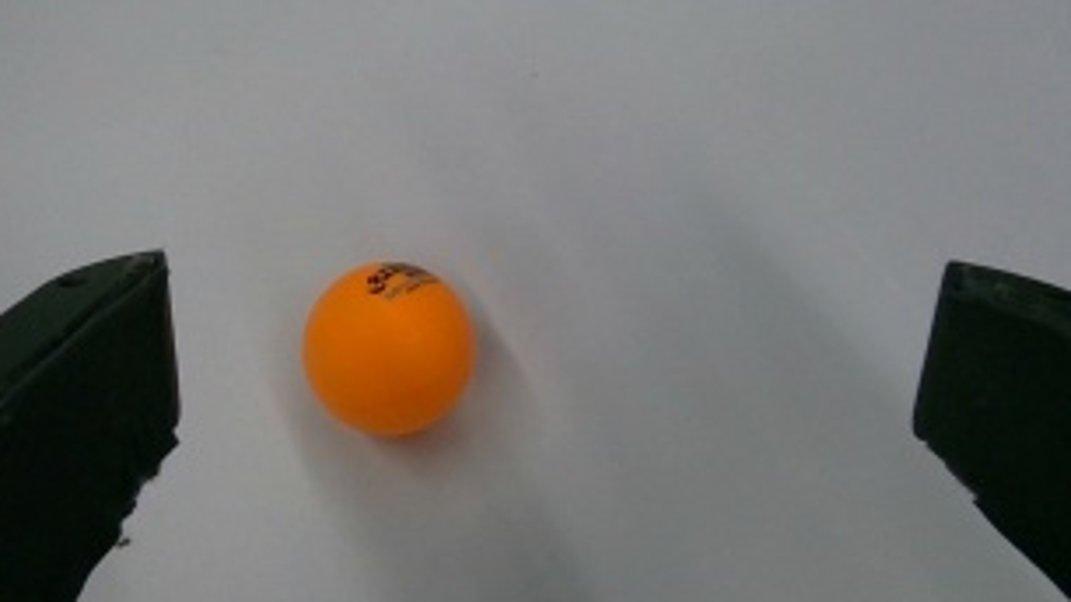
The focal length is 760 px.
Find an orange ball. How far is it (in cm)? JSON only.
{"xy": [390, 330], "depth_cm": 16.3}
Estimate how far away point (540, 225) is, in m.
0.222
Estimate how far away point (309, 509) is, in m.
0.180
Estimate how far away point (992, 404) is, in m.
0.077
